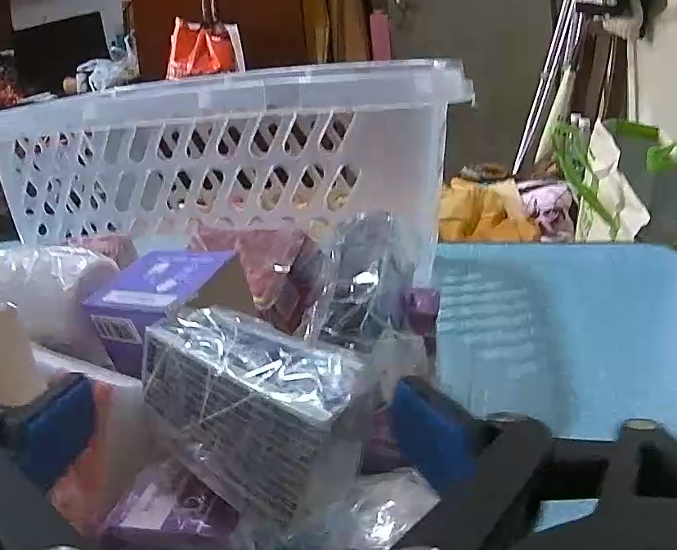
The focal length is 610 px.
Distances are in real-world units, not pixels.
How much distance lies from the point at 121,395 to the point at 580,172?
0.799 m

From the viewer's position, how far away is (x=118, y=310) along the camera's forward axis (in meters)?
0.192

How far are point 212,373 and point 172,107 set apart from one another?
0.162 m

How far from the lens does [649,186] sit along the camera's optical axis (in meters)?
0.740

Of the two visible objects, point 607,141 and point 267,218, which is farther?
point 607,141

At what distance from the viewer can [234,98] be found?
25.7 cm

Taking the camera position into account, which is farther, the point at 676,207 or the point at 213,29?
the point at 213,29

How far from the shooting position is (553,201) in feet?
3.674

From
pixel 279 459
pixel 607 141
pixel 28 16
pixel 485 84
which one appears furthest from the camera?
pixel 28 16

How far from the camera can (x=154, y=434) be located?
161 millimetres

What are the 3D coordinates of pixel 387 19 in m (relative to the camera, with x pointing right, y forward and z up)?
(0.245, 2.583, 1.142)

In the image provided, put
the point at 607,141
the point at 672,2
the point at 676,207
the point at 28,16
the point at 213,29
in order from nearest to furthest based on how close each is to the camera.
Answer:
the point at 676,207 → the point at 607,141 → the point at 672,2 → the point at 213,29 → the point at 28,16

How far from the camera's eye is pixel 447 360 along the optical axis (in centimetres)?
28.2

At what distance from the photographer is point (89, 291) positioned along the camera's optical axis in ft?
0.692

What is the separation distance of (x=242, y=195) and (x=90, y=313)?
103mm

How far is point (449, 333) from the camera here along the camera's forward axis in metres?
0.306

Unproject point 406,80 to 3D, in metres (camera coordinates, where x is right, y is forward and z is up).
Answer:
(0.030, 0.243, 0.080)

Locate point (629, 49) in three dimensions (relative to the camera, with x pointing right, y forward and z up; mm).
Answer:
(781, 1388, 564)

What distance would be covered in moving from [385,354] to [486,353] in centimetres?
12.3

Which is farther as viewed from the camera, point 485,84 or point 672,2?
point 485,84

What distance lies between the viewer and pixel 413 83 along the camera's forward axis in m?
0.244

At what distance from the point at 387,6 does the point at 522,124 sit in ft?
2.643

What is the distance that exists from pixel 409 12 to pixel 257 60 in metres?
0.731
